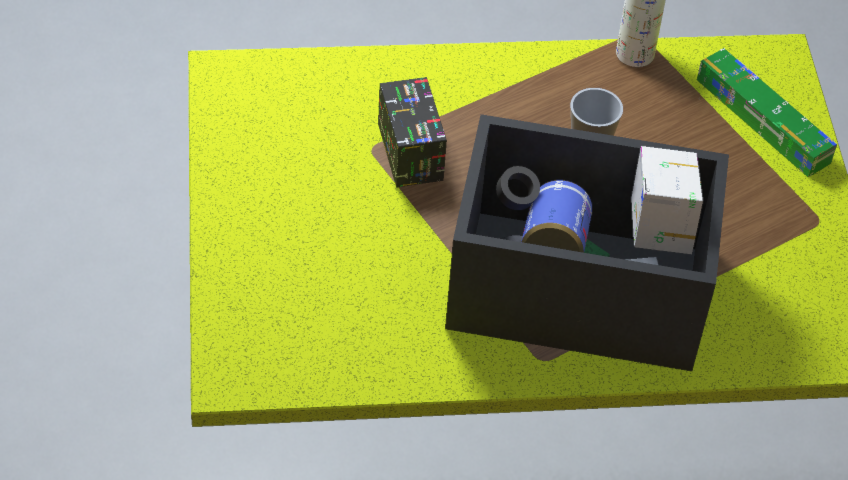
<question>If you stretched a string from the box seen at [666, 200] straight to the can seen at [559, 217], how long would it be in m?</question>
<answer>They're about 0.13 meters apart.</answer>
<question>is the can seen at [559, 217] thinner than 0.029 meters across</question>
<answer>no</answer>
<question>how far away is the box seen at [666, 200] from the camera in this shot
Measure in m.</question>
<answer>2.11 meters from the camera.</answer>
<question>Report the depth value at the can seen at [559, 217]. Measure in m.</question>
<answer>It's 2.16 meters away.</answer>
